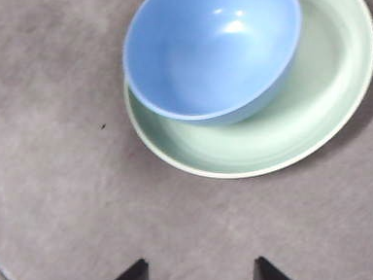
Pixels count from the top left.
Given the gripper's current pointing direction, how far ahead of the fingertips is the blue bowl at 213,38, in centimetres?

approx. 28.9cm

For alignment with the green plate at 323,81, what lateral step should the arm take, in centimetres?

9.4cm right

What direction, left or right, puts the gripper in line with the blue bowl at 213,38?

right

